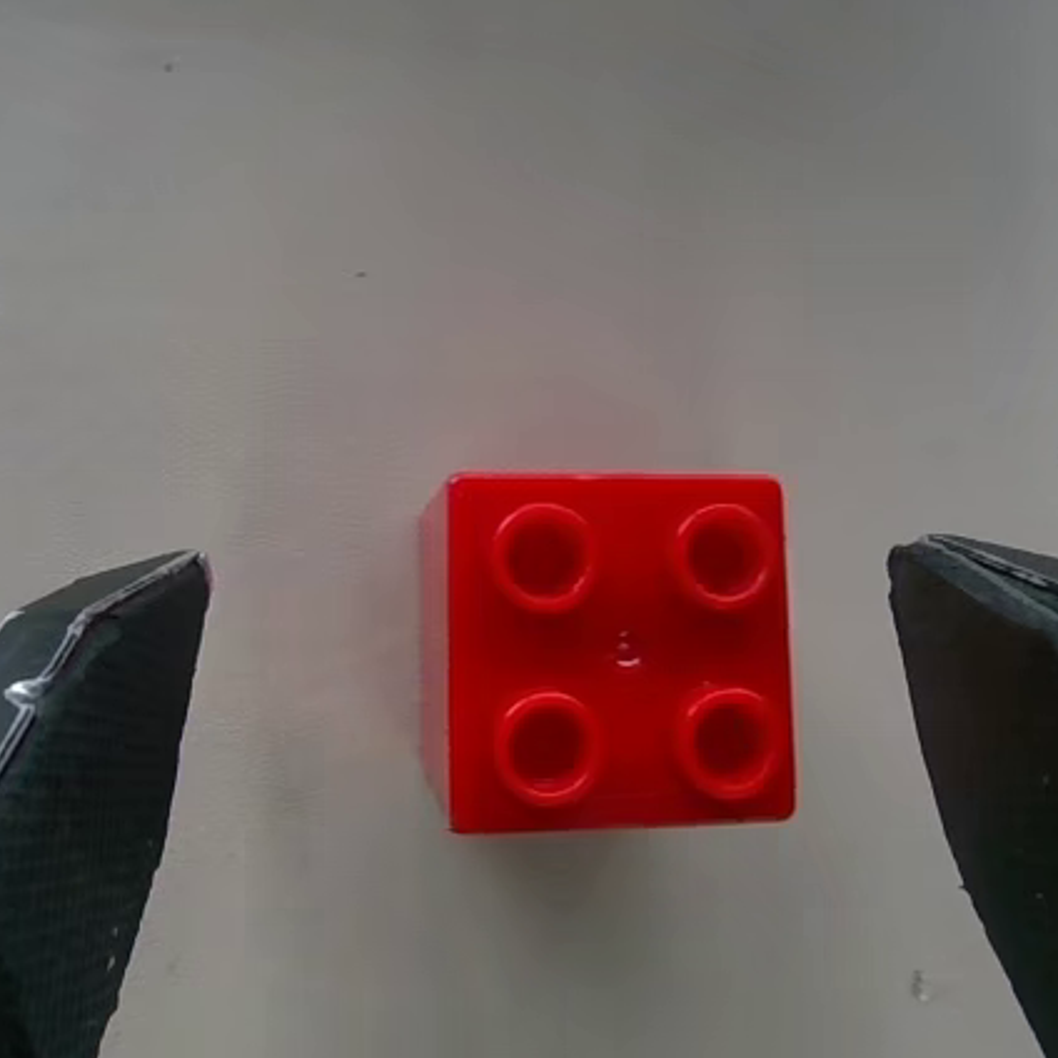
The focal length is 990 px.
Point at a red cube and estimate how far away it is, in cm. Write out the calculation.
Position in the image: (612, 647)
Endpoints: (610, 475), (610, 827)
Size in pixels = 827 − 475 = 352 px
True size ≈ 3.4 cm
Depth = focal length × true size ÷ size in pixels = 990 × 3.4 ÷ 352 = 9.6 cm
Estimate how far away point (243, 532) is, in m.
0.12
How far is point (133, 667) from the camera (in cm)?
8.1
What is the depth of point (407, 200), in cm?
13.6
